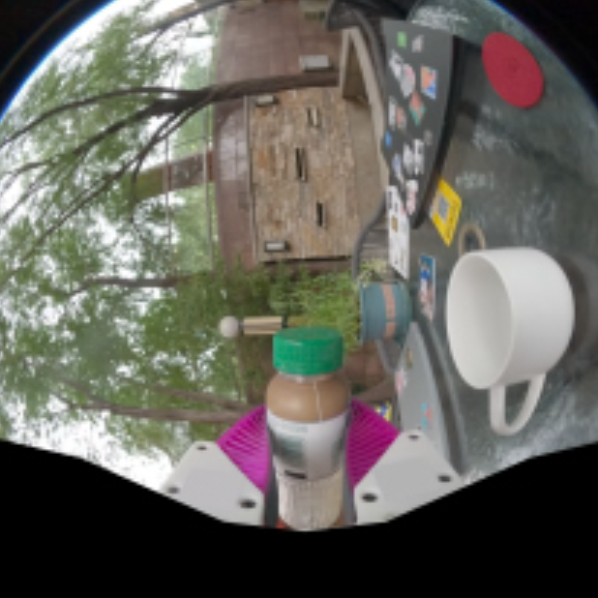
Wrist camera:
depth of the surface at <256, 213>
It's 11.0 ft away.

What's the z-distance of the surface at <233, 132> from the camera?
Estimated at 10.1 ft.

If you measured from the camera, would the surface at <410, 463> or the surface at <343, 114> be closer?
Should be the surface at <410, 463>.

